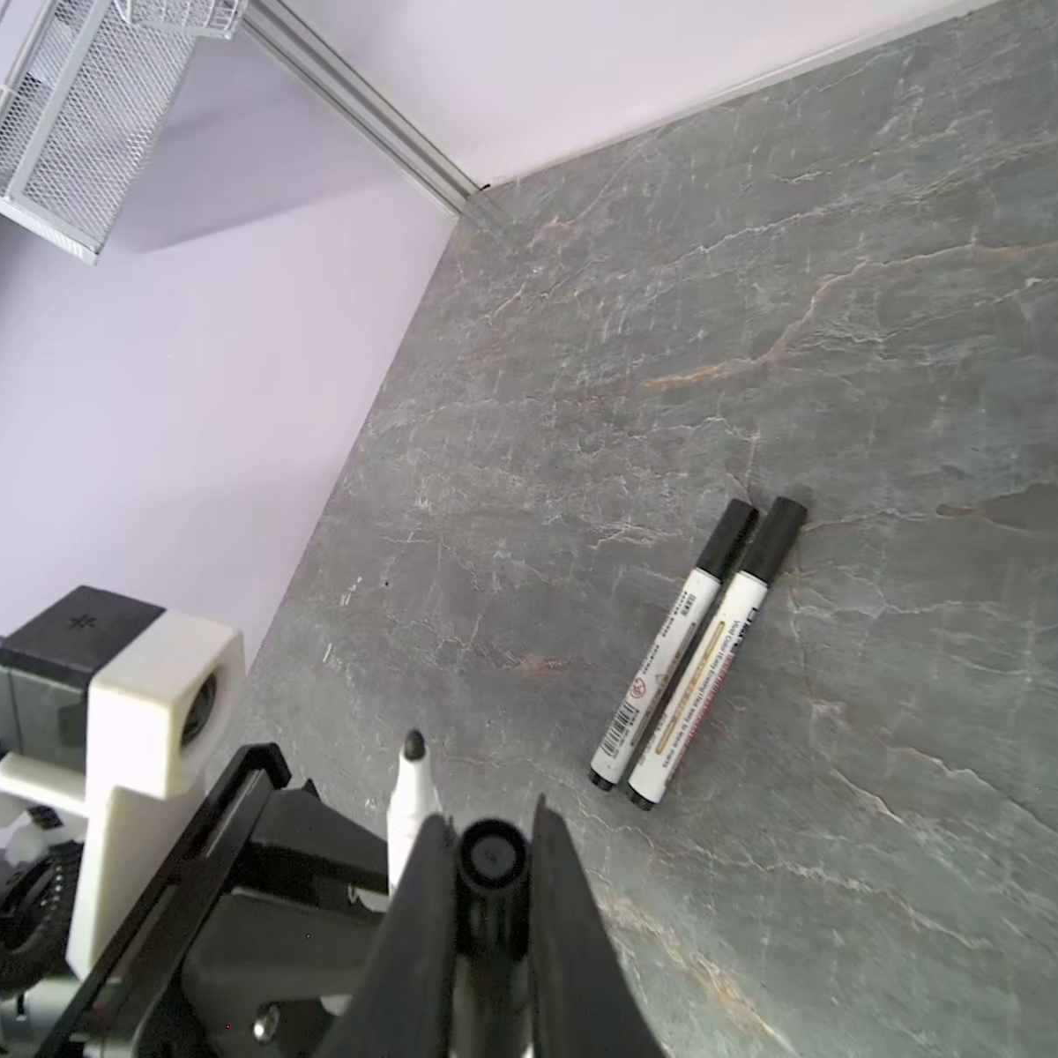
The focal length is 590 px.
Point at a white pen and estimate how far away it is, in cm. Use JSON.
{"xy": [674, 637], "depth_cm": 26.7}
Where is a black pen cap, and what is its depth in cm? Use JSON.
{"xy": [733, 526], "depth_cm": 26.5}
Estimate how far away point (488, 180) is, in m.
0.676
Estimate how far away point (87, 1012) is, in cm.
14.2
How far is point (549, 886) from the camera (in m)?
0.074
